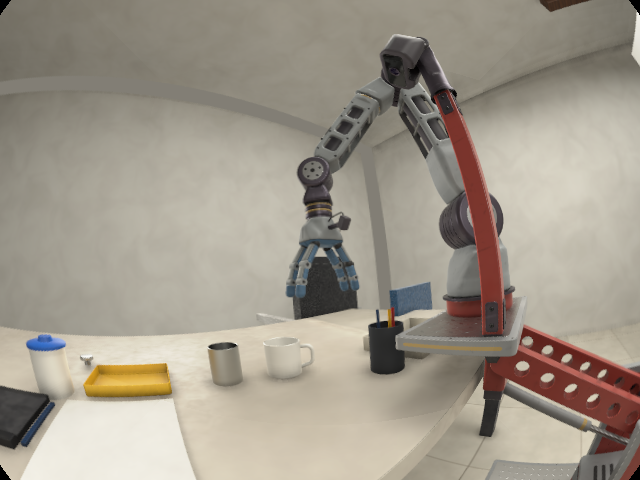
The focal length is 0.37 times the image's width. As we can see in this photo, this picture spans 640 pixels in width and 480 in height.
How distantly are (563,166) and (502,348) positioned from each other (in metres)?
2.914

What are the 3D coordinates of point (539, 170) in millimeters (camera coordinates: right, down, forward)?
(2480, -785, 1759)

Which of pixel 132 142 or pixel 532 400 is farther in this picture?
pixel 132 142

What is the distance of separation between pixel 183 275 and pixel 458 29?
364.7 cm

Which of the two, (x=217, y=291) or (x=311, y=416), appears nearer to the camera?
(x=311, y=416)

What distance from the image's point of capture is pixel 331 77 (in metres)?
2.196

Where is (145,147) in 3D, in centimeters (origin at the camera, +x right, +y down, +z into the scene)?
(-185.1, -98.1, 188.8)

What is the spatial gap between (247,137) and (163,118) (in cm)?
110.4

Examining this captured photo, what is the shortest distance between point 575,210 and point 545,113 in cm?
119.0

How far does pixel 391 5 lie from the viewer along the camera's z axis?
123.6cm

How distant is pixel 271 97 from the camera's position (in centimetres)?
243.6

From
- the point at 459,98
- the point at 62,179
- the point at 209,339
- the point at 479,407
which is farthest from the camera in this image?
the point at 459,98

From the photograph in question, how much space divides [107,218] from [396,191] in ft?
12.177

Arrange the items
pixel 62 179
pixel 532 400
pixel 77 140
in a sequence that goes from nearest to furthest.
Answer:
1. pixel 532 400
2. pixel 62 179
3. pixel 77 140

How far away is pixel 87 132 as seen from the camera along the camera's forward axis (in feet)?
4.701

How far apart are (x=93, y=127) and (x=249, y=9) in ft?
6.540

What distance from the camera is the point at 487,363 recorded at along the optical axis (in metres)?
0.357

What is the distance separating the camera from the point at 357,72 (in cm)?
212.4

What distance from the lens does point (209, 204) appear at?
2.289 m

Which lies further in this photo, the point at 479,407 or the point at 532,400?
the point at 479,407

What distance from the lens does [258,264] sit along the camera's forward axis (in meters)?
2.529

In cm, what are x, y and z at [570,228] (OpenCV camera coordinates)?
(266.4, -12.2, 148.3)

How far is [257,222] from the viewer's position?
261.2 centimetres
